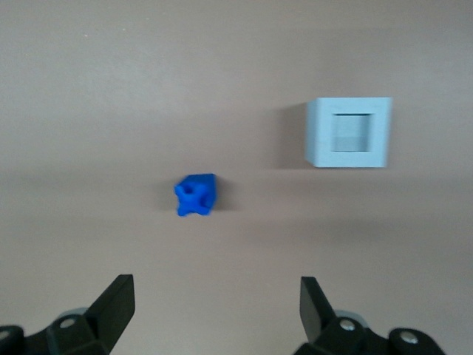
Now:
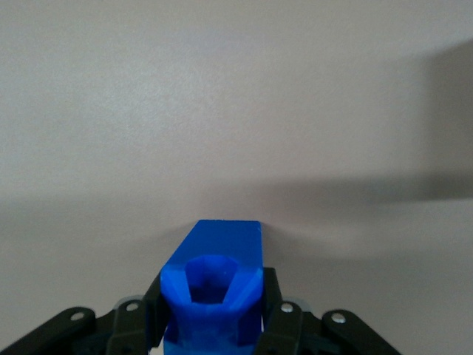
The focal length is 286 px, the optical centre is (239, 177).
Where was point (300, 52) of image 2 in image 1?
[228, 102]
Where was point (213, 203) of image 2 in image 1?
[189, 164]
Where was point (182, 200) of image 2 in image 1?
[176, 162]
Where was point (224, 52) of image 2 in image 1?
[196, 99]
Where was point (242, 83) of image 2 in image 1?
[203, 113]
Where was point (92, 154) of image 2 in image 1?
[136, 140]
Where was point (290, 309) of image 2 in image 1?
on the gripper
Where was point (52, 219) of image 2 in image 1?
[115, 168]
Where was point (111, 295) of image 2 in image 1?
[141, 204]
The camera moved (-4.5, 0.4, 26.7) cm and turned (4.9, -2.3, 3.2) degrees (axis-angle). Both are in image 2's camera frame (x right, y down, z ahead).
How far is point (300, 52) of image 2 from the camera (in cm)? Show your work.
Same point in image 1: (228, 102)
Lens distortion: small
Corrected for the turn = (228, 102) rotated by (-4.9, 2.3, -3.2) degrees = (236, 128)
Shift in y = 128 - 52 = 76 px
Pixels from centre = 128 - 177 = -49 px
Depth = (focal length × move down - pixels from centre × move ahead) / shift = (286 × 0.4 - (-49) × 26.7) / 76 = (114.4 - (-1308.3)) / 76 = 1422.7 / 76 = 18.7 cm
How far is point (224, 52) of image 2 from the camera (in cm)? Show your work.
Same point in image 1: (196, 99)
Lens distortion: small
Corrected for the turn = (196, 99) rotated by (-4.9, 2.3, -3.2) degrees = (205, 127)
Shift in y = 127 - 52 = 75 px
Pixels from centre = 127 - 177 = -50 px
Depth = (focal length × move down - pixels from centre × move ahead) / shift = (286 × 0.4 - (-50) × 26.7) / 75 = (114.4 - (-1335)) / 75 = 1449.4 / 75 = 19.3 cm
